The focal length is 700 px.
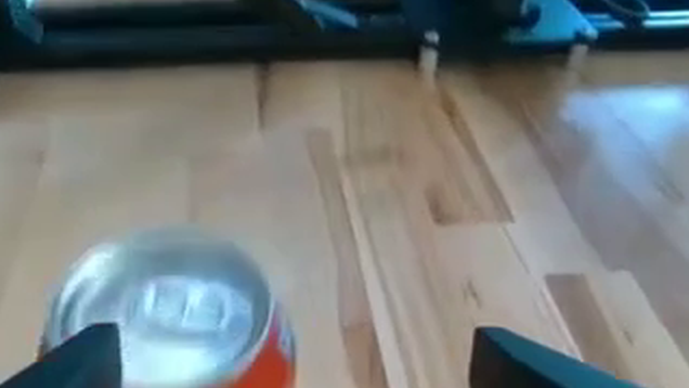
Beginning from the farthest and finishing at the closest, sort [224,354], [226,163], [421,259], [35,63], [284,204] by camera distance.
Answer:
[35,63]
[226,163]
[284,204]
[421,259]
[224,354]

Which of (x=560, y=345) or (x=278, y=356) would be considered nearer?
(x=278, y=356)

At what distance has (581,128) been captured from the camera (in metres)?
0.47

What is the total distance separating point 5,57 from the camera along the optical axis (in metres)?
0.47

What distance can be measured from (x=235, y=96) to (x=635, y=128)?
10.07 inches

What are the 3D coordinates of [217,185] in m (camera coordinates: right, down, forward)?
(-0.073, -0.005, 0.396)

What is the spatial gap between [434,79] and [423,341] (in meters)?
0.24

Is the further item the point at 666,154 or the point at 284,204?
the point at 666,154

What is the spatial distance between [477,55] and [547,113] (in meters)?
0.07

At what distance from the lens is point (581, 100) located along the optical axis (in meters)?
0.49

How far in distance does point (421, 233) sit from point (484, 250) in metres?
0.03

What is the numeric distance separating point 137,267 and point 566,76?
415 millimetres

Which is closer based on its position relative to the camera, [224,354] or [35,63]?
[224,354]

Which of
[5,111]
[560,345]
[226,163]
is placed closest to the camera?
[560,345]

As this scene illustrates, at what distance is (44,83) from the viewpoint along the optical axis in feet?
1.55

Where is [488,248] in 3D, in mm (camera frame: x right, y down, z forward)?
(72, 28, 372)

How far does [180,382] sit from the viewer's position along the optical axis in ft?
0.49

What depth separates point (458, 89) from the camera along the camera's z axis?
49.5cm

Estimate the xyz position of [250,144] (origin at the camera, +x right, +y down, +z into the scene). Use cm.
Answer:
(-5.9, -3.0, 43.1)

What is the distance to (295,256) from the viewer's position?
35.6 cm

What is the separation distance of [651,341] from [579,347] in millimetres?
33

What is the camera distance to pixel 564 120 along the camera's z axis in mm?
473

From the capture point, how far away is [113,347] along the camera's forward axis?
92 mm
